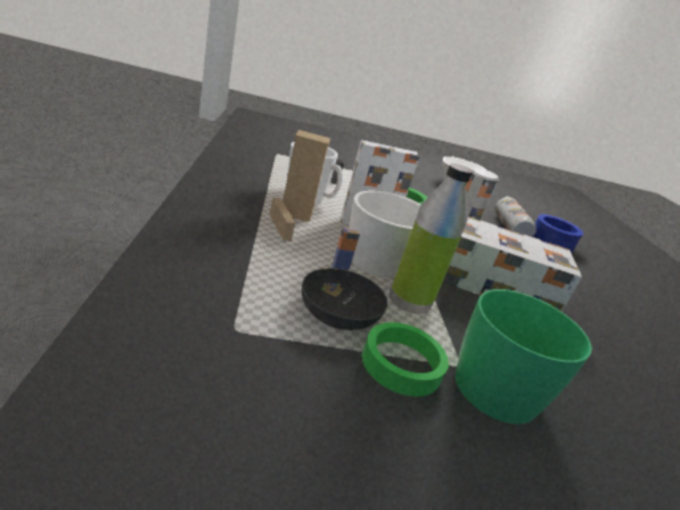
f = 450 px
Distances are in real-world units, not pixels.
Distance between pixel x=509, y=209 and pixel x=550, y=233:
10.1 cm
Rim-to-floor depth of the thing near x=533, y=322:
9.6 cm
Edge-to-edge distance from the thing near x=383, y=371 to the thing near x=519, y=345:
1.3 cm
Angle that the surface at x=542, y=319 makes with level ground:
88 deg
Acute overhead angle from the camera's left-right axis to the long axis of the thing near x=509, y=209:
88 deg
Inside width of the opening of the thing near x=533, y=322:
11.5 cm
